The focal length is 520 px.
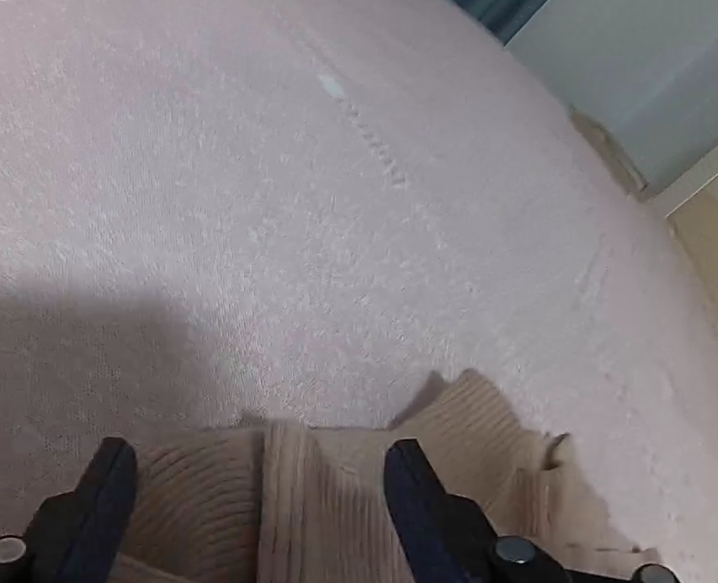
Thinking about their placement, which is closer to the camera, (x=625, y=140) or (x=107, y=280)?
(x=107, y=280)

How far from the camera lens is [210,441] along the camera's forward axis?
14.5 centimetres

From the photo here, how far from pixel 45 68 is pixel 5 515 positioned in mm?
220

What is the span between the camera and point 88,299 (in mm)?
167

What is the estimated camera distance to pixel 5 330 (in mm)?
139

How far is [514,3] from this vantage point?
180.9 cm

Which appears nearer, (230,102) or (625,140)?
(230,102)

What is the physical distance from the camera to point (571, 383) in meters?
0.39

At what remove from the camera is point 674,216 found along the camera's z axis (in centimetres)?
168.7

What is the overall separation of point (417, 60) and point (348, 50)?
0.576ft

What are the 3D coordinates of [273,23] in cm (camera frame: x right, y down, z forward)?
(-6.7, -24.1, 41.9)

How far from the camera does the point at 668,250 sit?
134.3 cm

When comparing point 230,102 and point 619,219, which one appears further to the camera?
point 619,219

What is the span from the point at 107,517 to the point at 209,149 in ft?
0.71

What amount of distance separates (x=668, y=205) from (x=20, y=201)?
207.7cm

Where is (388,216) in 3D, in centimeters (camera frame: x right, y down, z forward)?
(2.0, -4.8, 33.3)

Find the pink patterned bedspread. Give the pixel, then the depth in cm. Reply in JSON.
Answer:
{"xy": [118, 137], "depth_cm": 22.1}

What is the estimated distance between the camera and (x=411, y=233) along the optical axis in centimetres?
34.0
